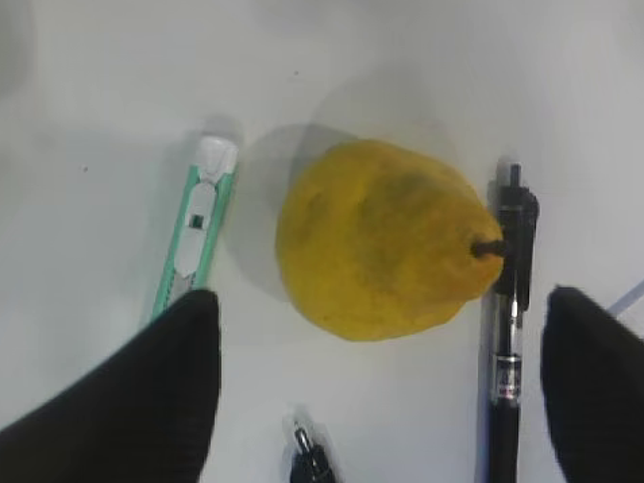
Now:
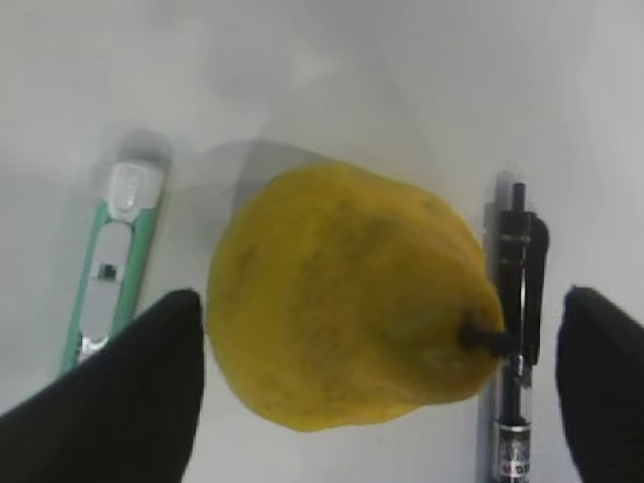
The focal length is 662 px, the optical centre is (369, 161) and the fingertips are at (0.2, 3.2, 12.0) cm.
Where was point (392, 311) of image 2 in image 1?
[423, 234]
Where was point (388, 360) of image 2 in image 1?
[420, 268]
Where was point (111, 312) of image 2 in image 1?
[199, 252]
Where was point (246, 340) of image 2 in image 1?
[312, 264]
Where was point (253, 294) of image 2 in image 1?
[318, 228]
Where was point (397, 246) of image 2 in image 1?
[425, 190]
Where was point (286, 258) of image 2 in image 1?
[343, 202]
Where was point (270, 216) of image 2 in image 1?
[330, 173]
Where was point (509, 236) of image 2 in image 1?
[507, 207]
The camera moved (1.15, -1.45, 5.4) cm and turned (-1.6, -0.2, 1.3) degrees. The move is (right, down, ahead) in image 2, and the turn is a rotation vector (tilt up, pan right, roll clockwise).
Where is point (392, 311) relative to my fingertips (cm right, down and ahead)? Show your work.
Same point in image 1: (423, 234)
Lens distortion: small
Without the rotation = (423, 234) rotated by (1.6, 0.2, -1.3) degrees = (427, 214)
Shift in y = 214 - 311 = -97 px
Pixels from centre = 214 - 161 = 53 px
Depth = (focal length * move down - pixels from centre * move ahead) / shift = (662 * (-1.45) - 53 * 5.4) / (-97) = (-959.9 - 286.2) / (-97) = -1246.1 / (-97) = 12.8 cm
Right of the camera = (x - centre x) * depth / focal length = (392 - 369) * 12.8 / 662 = 0.4 cm
Down from the camera = (y - centre y) * depth / focal length = (311 - 161) * 12.8 / 662 = 2.9 cm
From the fingertips = (right, down, depth) - fingertips = (0.4, 2.9, 12.8) - (0.2, 3.2, 12.0) = (0.2, -0.3, 0.8) cm
If I closed now, would that point be between the fingertips? maybe
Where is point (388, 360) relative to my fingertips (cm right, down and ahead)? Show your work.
Same point in image 1: (420, 268)
Lens distortion: small
Without the rotation = (420, 268) rotated by (1.6, 0.2, -1.3) degrees = (424, 248)
Shift in y = 248 - 360 = -112 px
Pixels from centre = 248 - 161 = 87 px
Depth = (focal length * move down - pixels from centre * move ahead) / shift = (662 * (-1.45) - 87 * 5.4) / (-112) = (-959.9 - 469.8) / (-112) = -1429.7 / (-112) = 12.8 cm
Right of the camera = (x - centre x) * depth / focal length = (388 - 369) * 12.8 / 662 = 0.4 cm
Down from the camera = (y - centre y) * depth / focal length = (360 - 161) * 12.8 / 662 = 3.8 cm
From the fingertips = (right, down, depth) - fingertips = (0.4, 3.8, 12.8) - (0.2, 3.2, 12.0) = (0.2, 0.6, 0.8) cm
If I closed now, would that point be between the fingertips? yes
